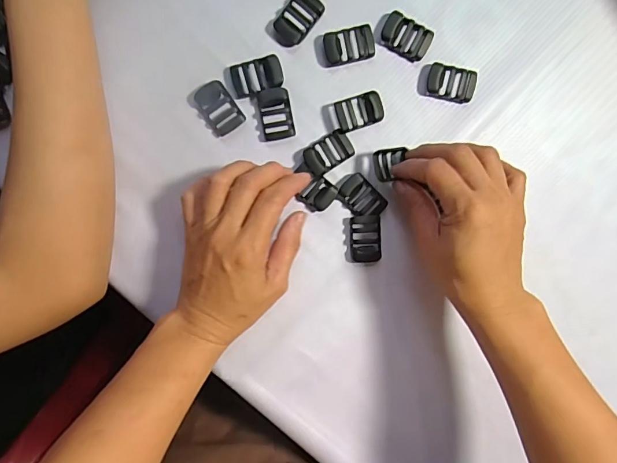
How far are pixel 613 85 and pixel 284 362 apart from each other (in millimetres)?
355

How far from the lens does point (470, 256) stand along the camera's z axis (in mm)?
275

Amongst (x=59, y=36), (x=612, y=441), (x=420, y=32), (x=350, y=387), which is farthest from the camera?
(x=350, y=387)

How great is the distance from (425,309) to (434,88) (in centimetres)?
18.1

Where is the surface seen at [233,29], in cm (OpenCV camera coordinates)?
(-5.7, -15.6, 32.7)

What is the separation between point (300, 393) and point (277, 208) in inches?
6.88

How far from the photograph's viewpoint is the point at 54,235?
0.934 feet

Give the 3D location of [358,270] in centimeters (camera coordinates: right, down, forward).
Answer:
(4.2, 3.3, 35.4)

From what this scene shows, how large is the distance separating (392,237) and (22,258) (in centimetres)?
26.4

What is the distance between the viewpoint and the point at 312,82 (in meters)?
0.33

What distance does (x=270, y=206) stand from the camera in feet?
0.94

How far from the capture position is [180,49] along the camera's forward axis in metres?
0.33

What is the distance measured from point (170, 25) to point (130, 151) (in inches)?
3.97

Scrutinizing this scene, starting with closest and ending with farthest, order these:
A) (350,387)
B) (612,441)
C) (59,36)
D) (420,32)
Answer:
(612,441)
(59,36)
(420,32)
(350,387)

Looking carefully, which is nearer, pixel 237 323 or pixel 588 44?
pixel 237 323

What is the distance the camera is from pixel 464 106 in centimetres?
33.9

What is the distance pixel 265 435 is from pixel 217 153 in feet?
0.95

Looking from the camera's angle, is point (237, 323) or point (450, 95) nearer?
point (237, 323)

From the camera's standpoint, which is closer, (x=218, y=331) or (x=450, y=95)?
(x=218, y=331)

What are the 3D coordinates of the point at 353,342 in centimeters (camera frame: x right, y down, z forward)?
(3.8, 9.4, 36.1)

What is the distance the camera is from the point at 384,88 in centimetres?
33.6

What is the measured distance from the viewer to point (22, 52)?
0.896ft

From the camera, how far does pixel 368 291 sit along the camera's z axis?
0.36 m
